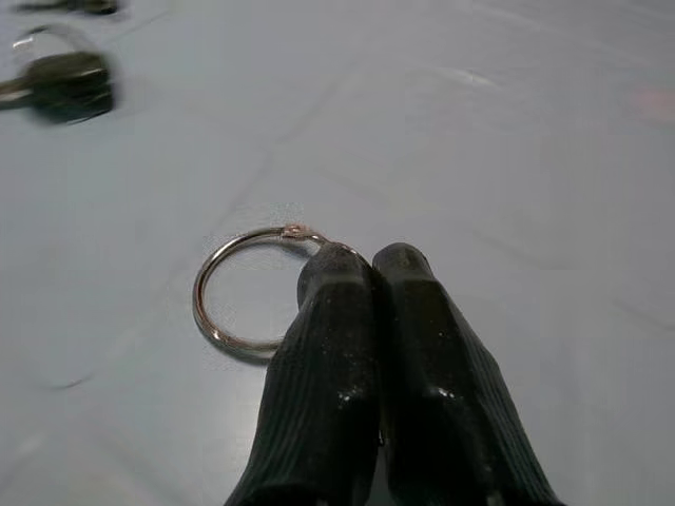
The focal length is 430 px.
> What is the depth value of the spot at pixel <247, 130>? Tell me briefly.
Roughly 17.7 centimetres.
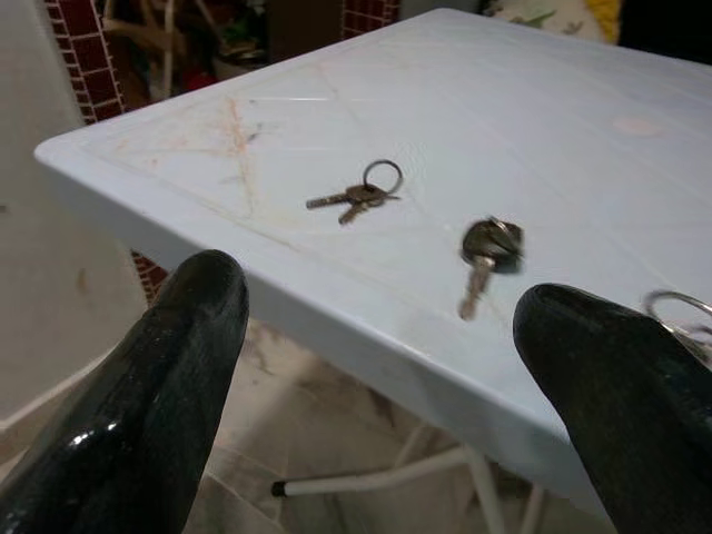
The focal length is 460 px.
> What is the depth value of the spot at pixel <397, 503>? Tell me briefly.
Roughly 85.6 centimetres.
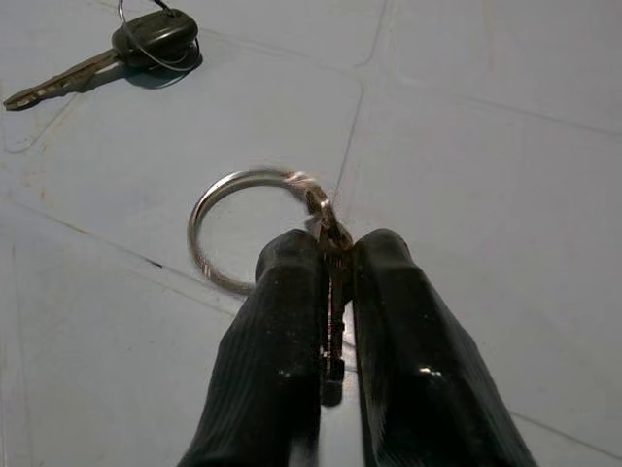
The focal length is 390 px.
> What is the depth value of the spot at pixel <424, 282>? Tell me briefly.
Roughly 8.3 centimetres.
